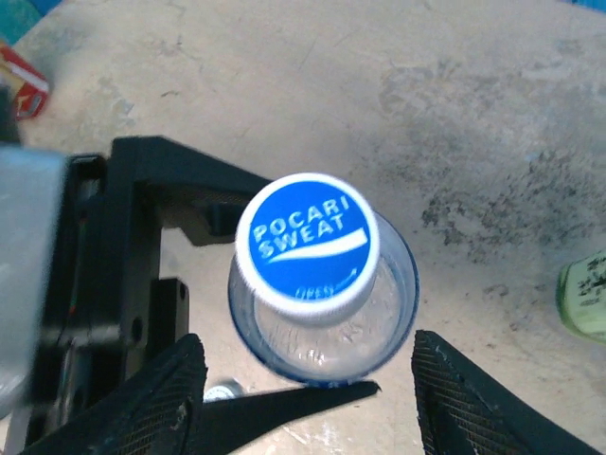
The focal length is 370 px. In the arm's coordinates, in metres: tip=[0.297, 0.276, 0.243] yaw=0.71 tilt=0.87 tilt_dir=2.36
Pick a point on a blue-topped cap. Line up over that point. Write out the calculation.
Blue-topped cap: pixel (308, 231)
Spot straight below the gripper: (314, 354)
Error right in the picture ≈ 0.003 m
Error up in the picture ≈ 0.021 m
Picture right, in the arm's axes = (cos(yaw), sin(yaw)) = (cos(0.71), sin(0.71)) = (0.758, 0.652)
Picture up, in the arm's axes = (-sin(yaw), cos(yaw)) = (-0.652, 0.758)
Move = error right · picture right + error up · picture up = 0.003 · (0.758, 0.652) + 0.021 · (-0.652, 0.758) = (-0.011, 0.018) m
Goal = tip + move = (0.297, 0.276) + (-0.011, 0.018) = (0.286, 0.294) m
Distance to move = √((-0.011)² + 0.018²) = 0.021 m
Already lined up (within 0.02 m)? 0.021 ≥ 0.02, so no
